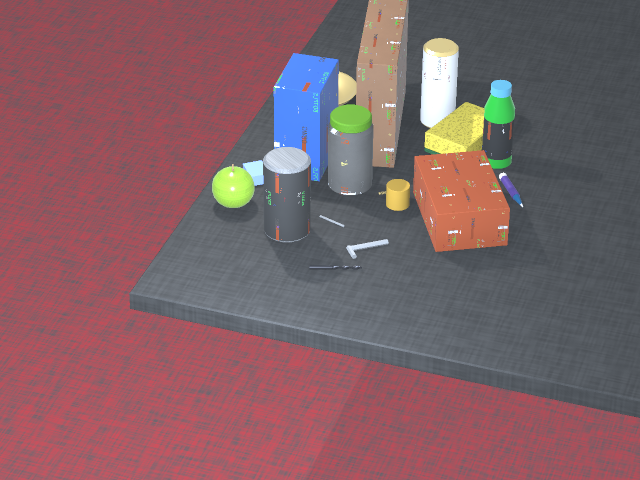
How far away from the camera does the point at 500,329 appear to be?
2.69 meters

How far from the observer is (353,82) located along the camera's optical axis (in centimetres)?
318.0

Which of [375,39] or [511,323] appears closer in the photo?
[511,323]

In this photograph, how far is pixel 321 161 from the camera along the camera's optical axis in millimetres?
2975

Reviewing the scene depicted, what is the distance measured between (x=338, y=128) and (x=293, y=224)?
16.1 centimetres

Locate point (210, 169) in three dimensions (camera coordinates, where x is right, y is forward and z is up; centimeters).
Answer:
(-23.0, 427.4, 14.8)

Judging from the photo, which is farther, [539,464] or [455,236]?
[539,464]

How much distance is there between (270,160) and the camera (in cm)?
280.4

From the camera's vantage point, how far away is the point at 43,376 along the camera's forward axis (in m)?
3.70

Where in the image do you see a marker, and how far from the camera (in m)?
(510, 188), 2.953 m

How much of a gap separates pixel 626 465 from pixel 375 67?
3.190 feet

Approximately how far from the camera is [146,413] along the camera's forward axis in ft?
11.86

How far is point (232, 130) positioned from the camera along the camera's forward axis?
4.40 metres

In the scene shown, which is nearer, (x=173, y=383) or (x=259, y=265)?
(x=259, y=265)

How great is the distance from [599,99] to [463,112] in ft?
0.80

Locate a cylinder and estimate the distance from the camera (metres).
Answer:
(398,194), 2.906 metres

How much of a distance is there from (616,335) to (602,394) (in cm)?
12.3

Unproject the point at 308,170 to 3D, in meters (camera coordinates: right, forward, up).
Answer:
(-0.016, 2.804, 0.096)

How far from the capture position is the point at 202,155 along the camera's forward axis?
4.32 m
